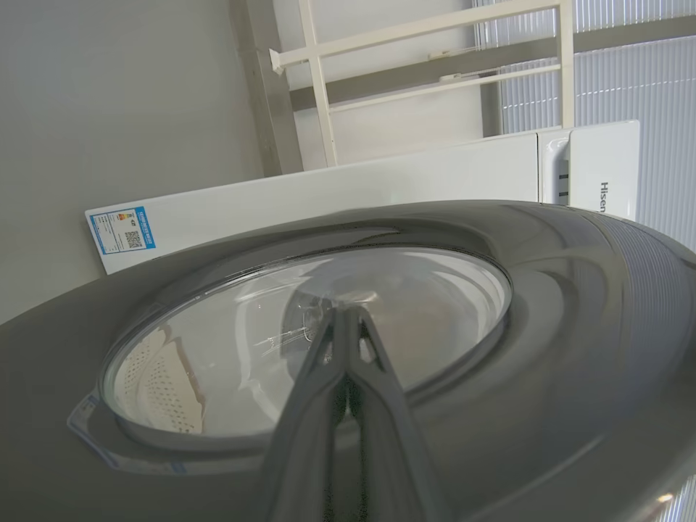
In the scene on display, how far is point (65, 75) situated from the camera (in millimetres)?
547

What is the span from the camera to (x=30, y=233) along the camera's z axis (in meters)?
0.485

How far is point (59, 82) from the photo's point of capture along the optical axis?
535 mm

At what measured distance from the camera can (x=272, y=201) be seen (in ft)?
1.560

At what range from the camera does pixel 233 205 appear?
1.626 feet

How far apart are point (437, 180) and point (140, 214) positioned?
0.443 m

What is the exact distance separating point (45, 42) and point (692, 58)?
148.0cm

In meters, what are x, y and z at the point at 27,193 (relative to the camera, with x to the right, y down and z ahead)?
(-0.451, -0.095, 0.483)

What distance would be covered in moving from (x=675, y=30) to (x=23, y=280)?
1534mm

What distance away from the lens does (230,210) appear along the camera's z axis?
0.499 meters

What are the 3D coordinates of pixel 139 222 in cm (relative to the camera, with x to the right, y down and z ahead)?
(-32.3, -6.0, 54.5)

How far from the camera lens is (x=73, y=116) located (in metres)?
0.556

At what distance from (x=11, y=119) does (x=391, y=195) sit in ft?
1.743

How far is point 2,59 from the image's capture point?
456 millimetres

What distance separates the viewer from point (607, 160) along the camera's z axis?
38.0 cm

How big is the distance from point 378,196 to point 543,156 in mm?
192

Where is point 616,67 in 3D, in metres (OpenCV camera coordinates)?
(0.753, -0.544, 0.931)
